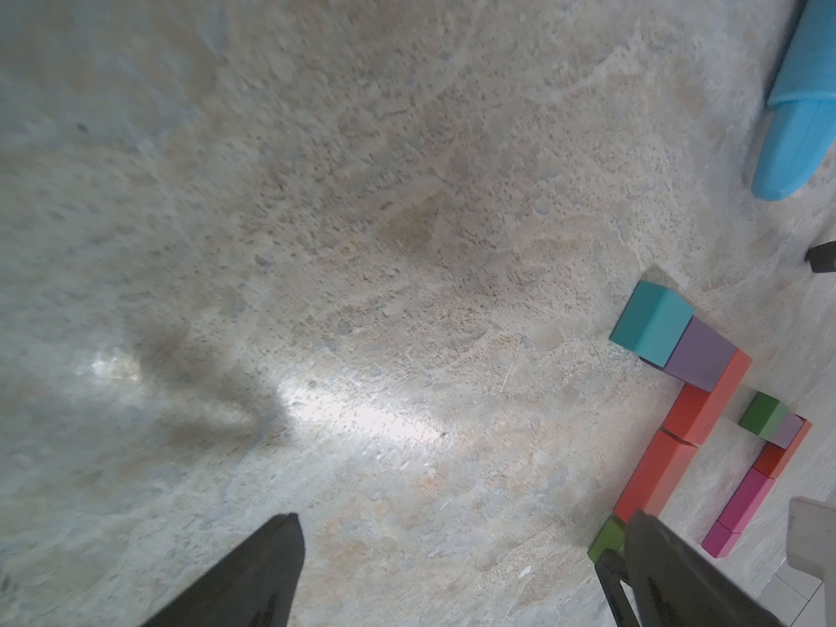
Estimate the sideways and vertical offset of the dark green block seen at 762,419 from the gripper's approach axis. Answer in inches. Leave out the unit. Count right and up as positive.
[+9.0, -3.6]
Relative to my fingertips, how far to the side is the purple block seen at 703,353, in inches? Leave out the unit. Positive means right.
+4.9
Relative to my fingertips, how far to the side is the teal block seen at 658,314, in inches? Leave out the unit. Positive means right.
+3.3
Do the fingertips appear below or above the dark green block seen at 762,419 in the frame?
Below
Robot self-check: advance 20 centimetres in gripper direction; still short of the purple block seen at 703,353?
Nope
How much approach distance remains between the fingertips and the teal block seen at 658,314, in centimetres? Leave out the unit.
7.7
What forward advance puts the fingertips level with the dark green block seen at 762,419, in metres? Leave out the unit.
0.147
